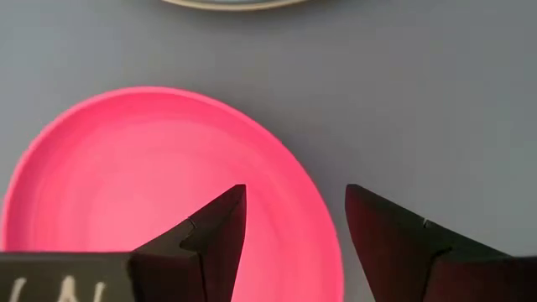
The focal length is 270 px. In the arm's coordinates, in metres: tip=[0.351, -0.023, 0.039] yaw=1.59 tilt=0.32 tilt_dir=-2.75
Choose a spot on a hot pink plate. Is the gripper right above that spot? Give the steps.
Hot pink plate: pixel (160, 193)
Where the gripper would land: (297, 189)
Offset right in the image ≈ -0.079 m
Offset up in the image ≈ -0.006 m
Image right, in the arm's axes = (cos(yaw), sin(yaw)) = (cos(1.59), sin(1.59)) = (-0.019, 1.000)
Image up, in the arm's axes = (-sin(yaw), cos(yaw)) = (-1.000, -0.019)
Move = offset right × image right + offset up × image up = -0.079 × (-0.019, 1.000) + (-0.006) × (-1.000, -0.019) = (0.008, -0.079) m
Target = tip + move = (0.351, -0.023) + (0.008, -0.079) = (0.359, -0.102) m
Distance to move = √(0.008² + (-0.079)²) = 0.079 m
Lined up (within 0.02 m)? 0.079 ≥ 0.02, so no
